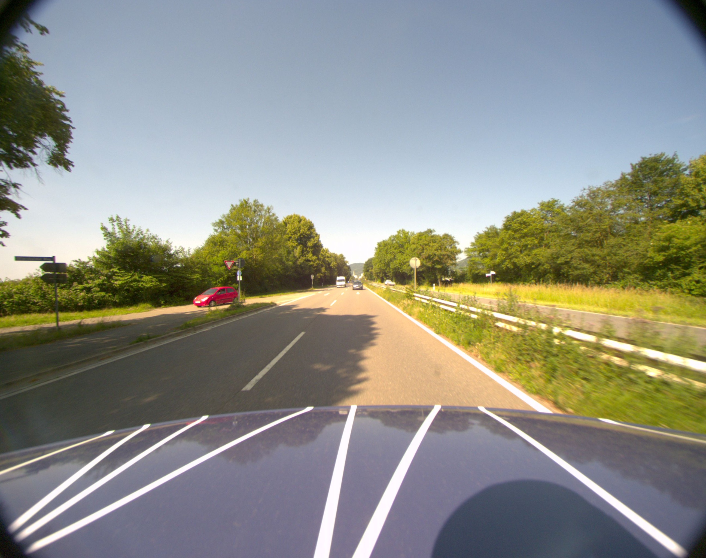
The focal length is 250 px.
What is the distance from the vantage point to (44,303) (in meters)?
15.2

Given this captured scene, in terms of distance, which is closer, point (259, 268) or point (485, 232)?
point (259, 268)

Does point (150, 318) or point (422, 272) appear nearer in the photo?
point (150, 318)

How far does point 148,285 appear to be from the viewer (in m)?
19.5

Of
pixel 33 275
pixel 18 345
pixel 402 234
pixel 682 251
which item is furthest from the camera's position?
pixel 402 234

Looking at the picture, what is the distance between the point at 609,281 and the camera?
2571cm

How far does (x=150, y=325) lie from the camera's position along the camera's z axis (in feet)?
40.3

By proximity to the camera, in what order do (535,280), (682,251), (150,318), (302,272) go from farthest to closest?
1. (302,272)
2. (535,280)
3. (682,251)
4. (150,318)

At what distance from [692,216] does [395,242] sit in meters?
59.5

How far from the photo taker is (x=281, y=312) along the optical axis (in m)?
14.0

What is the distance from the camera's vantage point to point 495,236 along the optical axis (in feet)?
153

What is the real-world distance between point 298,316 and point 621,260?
2912 centimetres

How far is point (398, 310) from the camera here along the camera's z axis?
43.0ft

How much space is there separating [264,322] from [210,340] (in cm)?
313

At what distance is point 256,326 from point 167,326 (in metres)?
4.67

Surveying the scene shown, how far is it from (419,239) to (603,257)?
37.9 meters

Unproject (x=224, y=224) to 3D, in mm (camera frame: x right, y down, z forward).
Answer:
(-18001, -7967, 34334)

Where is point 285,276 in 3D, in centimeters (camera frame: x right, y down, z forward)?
(-1326, -106, 4755)

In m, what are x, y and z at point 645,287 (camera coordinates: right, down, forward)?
(24.44, 0.48, 20.84)

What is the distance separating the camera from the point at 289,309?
1530cm

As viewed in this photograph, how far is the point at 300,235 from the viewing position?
55311mm

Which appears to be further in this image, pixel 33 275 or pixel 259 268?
pixel 259 268

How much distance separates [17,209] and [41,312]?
1291cm
